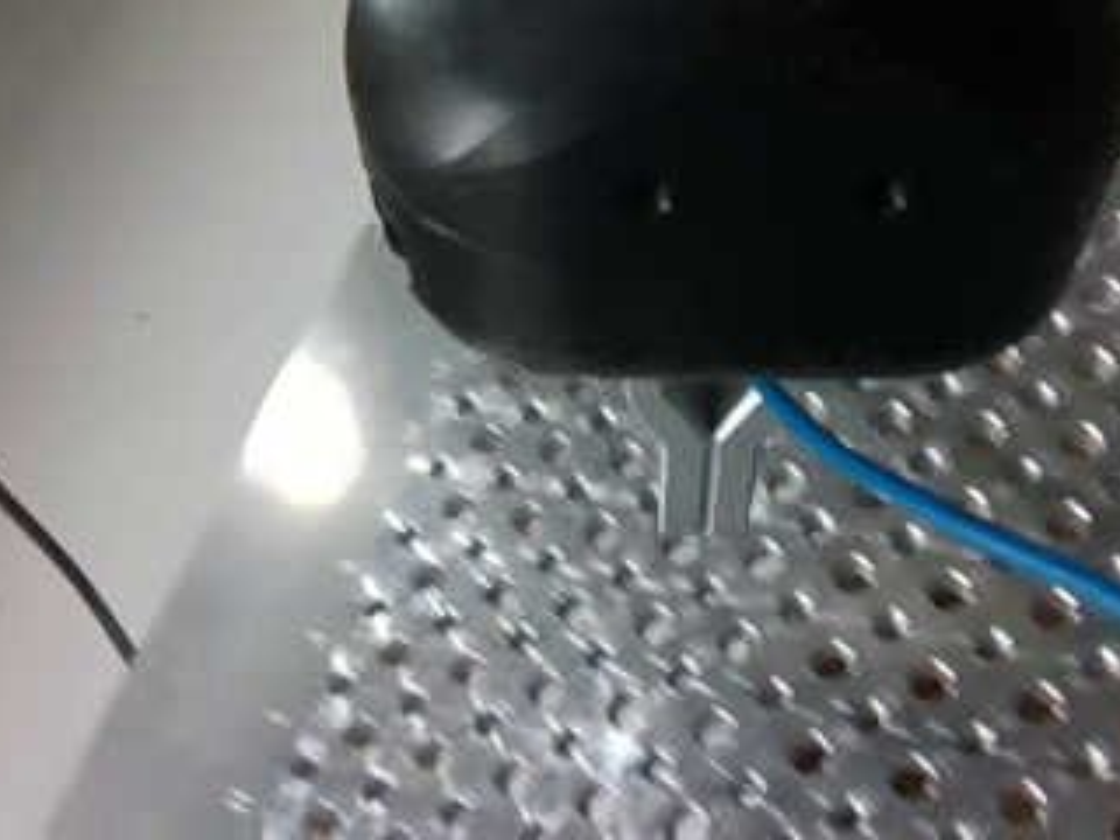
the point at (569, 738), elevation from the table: 0.0 inches
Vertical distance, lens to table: 8.6 inches
